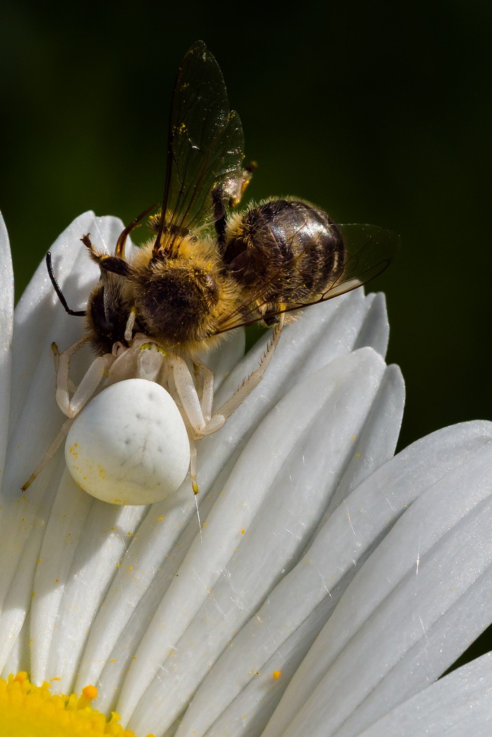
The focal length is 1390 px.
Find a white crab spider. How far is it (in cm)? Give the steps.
Position in the image: (126, 404)
Edges: (22, 488), (281, 331)
Size in the image = √((281 - 22)² + (488 - 331)²) = 303 px
Physical size ≈ 1.4 cm
Distance from the camera = focal length × physical size / size in the image = 1390 × 1.4 / 303 = 6.4 cm
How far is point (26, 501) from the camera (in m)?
0.067
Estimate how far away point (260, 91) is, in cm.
8.4
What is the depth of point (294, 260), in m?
0.067
